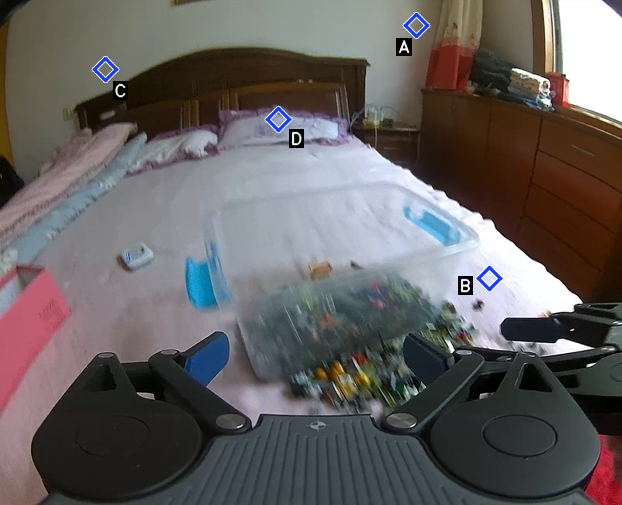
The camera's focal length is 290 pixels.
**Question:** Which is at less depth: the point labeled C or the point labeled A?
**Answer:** point labeled C

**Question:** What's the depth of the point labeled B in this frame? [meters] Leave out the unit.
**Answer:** 0.44

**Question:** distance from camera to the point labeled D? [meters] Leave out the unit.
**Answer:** 1.58

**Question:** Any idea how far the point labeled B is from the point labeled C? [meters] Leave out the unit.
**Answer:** 2.43

